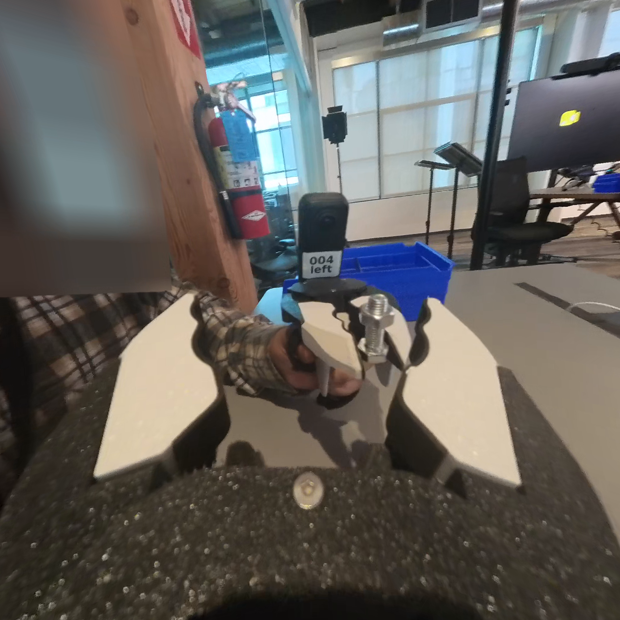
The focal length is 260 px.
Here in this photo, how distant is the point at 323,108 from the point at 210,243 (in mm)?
4850

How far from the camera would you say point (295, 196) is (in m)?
4.287

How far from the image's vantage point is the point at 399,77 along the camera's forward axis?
414.6 cm

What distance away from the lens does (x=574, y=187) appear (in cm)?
212.8

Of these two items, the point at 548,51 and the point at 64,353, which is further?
the point at 548,51

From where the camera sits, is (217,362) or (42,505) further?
(217,362)

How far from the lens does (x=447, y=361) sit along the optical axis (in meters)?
0.084

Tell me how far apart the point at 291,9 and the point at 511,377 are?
12.075ft

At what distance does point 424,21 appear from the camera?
3.195m

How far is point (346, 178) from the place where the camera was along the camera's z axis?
4.764 metres

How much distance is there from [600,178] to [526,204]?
1.652ft

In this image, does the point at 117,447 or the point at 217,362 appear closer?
the point at 117,447

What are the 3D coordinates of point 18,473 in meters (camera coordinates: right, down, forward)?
(-0.218, 0.122, 0.194)

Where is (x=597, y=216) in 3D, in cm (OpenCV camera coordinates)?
(497.3, -161.8, 450.3)

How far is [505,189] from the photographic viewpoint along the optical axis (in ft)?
7.373

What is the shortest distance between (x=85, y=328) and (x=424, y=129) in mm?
5602

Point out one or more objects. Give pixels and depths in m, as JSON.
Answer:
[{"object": "blue bin", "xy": [419, 272], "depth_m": 0.416}, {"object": "wooden post", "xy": [188, 201], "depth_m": 0.683}, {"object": "bolt", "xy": [373, 332], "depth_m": 0.140}]

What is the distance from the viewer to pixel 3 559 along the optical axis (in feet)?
0.142
